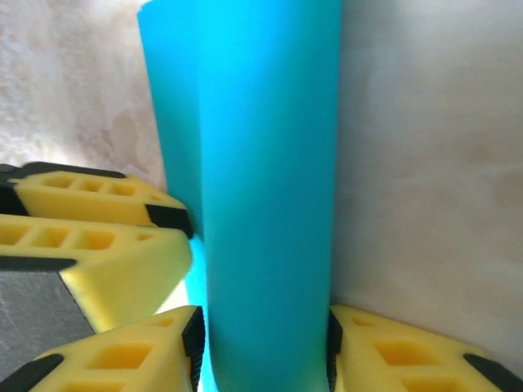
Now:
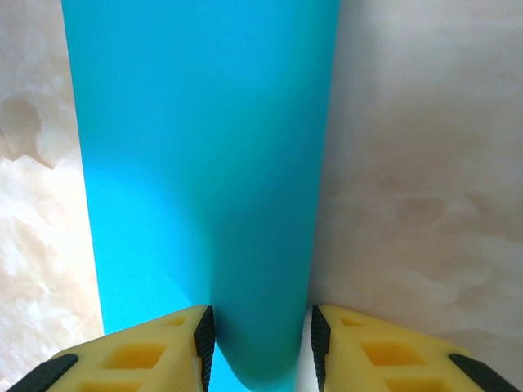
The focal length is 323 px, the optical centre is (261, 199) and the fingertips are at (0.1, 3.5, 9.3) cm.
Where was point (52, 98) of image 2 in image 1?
[145, 111]
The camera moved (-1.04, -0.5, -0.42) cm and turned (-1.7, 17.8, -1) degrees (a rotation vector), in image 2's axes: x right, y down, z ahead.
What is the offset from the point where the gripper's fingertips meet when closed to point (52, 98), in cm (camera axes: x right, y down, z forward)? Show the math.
In image 1: (145, 111)
Lens distortion: small
With the camera's turn undone = (145, 111) rotated by (1.7, -17.8, 1) degrees = (13, 80)
Parallax in x = 13 - 52 = -39 px
Pixels from centre = 13 - 261 = -248 px
Depth = (focal length · move right - pixels from centre · move ahead) / parallax = (323 · (-1.04) - (-248) · (-0.42)) / (-39) = (-335.92 - 104.16) / (-39) = -440.08 / (-39) = 11.3 cm
Right of the camera = (x - centre x) · depth / focal length = (52 - 261) · 11.3 / 323 = -7.3 cm
Down from the camera = (y - centre y) · depth / focal length = (98 - 199) · 11.3 / 323 = -3.5 cm
Offset = (right, down, depth) - fingertips = (-7.3, -3.5, 11.3) - (0.1, 3.5, 9.3) = (-7.4, -7.0, 2.0) cm
Between the fingers? no
